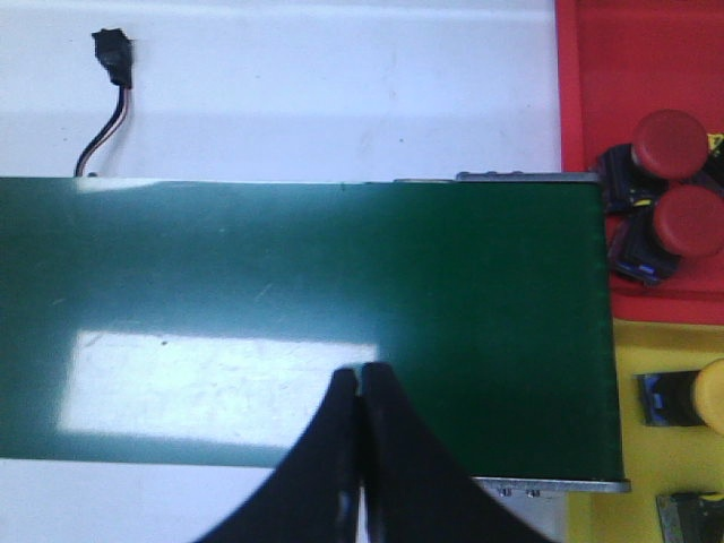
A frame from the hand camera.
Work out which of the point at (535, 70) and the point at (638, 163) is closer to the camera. point at (638, 163)
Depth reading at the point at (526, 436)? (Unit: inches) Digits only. 10.6
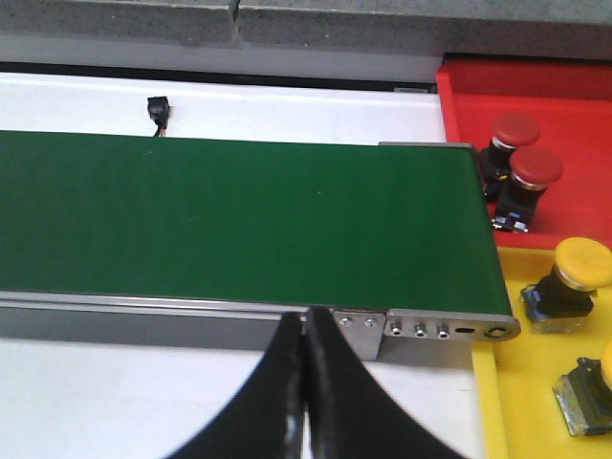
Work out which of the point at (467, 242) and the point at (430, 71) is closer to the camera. point at (467, 242)
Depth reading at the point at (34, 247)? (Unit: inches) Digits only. 12.6
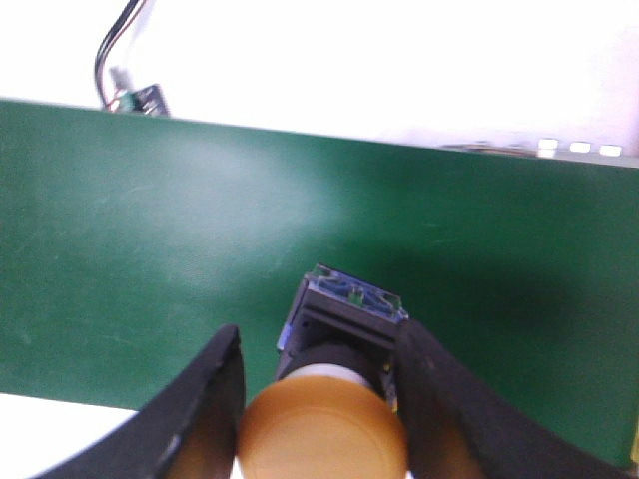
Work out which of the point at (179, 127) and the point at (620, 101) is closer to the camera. point at (179, 127)
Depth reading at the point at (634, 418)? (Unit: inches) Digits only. 9.4
